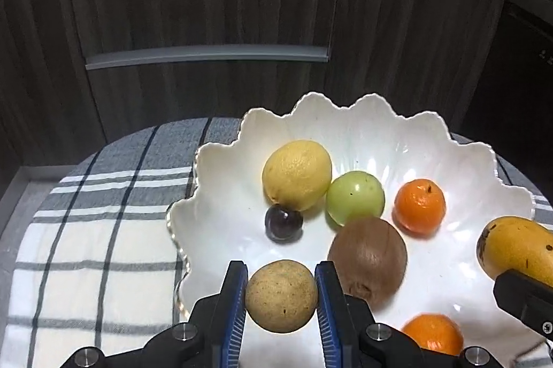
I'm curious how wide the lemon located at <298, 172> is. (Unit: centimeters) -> Roughly 6.0 centimeters
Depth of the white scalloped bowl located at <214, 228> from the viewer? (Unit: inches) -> Roughly 9.1 inches
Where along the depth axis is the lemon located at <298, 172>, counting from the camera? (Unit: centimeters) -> Roughly 24.9 centimeters
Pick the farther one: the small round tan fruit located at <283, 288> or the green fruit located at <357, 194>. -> The green fruit
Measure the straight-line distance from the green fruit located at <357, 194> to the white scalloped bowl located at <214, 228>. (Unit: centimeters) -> Roughly 10.9 centimeters
